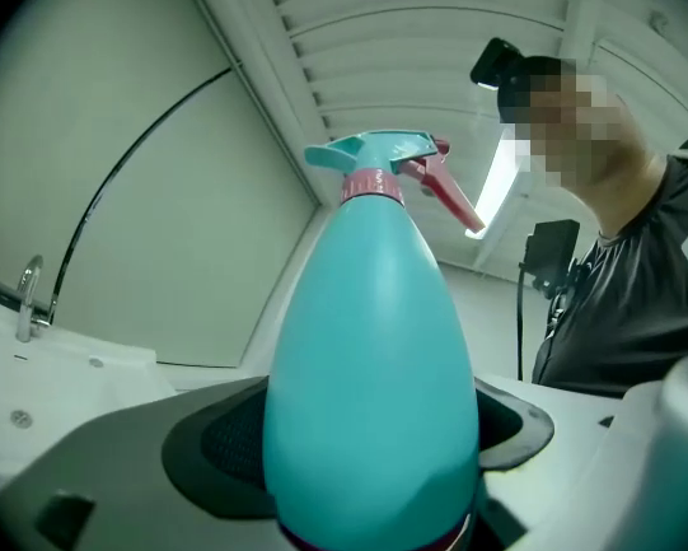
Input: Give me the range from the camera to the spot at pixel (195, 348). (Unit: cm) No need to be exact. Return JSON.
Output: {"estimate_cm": 145}
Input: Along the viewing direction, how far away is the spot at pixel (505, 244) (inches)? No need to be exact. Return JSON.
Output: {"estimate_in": 76}
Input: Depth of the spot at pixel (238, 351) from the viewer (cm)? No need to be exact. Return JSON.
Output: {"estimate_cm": 191}
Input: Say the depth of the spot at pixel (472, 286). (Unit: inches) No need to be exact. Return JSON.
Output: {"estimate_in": 97}
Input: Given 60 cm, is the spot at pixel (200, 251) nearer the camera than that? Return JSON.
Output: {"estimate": false}
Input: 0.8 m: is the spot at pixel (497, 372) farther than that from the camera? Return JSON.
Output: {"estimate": true}
